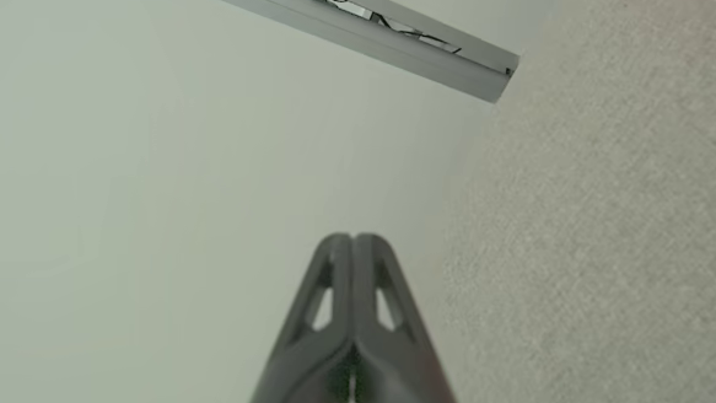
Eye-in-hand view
<question>depth of the spot at [5, 250]</question>
<answer>Somewhere near 82.8 centimetres.</answer>
<question>Need depth of the spot at [135, 269] from the camera.</question>
<answer>Approximately 85.6 centimetres.</answer>
<question>Figure out whether the spot at [622, 272] or the spot at [170, 39] is nearer the camera.</question>
<answer>Looks like the spot at [622, 272].</answer>
<question>As seen in the photo, which lies farther from the camera: the spot at [532, 130] or the spot at [197, 274]?</question>
<answer>It's the spot at [197, 274].</answer>
<question>Say the depth of the spot at [14, 280].</question>
<answer>Roughly 85.9 centimetres.</answer>
<question>Tell me how far it is between the spot at [135, 269] and the spot at [532, 130].</question>
<answer>roughly 67.8 centimetres</answer>
